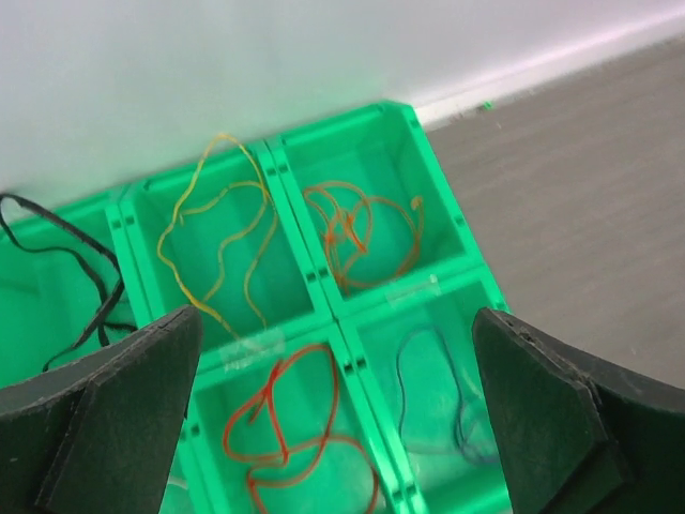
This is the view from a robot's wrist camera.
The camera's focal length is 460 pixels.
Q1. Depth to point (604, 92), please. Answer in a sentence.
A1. Along the camera's viewing axis, point (604, 92) is 47.5 centimetres out.

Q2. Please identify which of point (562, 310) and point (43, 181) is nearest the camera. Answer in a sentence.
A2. Looking at point (562, 310) and point (43, 181), what sits nearer the lens is point (43, 181).

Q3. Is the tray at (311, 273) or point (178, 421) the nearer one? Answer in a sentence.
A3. Of the tray at (311, 273) and point (178, 421), nearest the camera position is point (178, 421).

